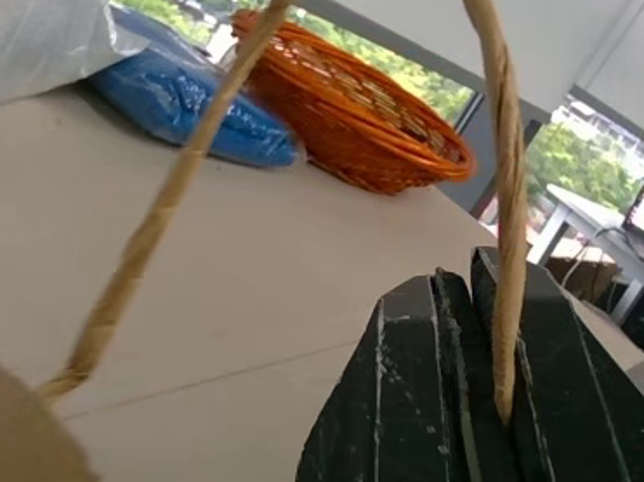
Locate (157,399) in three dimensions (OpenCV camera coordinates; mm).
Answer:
(-61, 60, 264)

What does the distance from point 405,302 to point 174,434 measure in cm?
19.6

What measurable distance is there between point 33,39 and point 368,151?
0.271m

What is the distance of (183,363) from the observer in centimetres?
29.0

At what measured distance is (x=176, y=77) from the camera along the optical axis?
45.9 centimetres

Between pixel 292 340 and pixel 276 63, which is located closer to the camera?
pixel 292 340

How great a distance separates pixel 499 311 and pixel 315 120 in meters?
0.522

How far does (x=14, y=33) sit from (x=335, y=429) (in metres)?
0.387

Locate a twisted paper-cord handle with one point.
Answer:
(492, 51)

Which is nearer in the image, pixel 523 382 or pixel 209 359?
pixel 523 382

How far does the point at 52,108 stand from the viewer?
1.500 ft

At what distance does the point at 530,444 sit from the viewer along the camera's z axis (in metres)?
0.058

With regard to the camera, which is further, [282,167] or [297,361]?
[282,167]

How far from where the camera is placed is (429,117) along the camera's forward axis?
744 mm

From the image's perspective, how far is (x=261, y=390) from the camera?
0.300 meters

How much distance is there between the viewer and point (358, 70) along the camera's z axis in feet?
2.496

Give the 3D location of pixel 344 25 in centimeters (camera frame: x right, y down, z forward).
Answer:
(3.2, -28.8, 91.4)

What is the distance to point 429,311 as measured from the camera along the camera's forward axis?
0.075m
